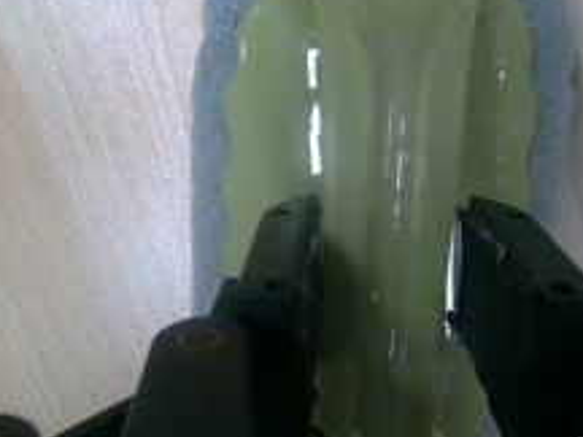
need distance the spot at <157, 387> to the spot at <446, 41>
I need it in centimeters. 6
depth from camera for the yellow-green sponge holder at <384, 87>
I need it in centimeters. 9
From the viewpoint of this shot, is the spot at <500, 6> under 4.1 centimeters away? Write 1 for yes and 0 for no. 0
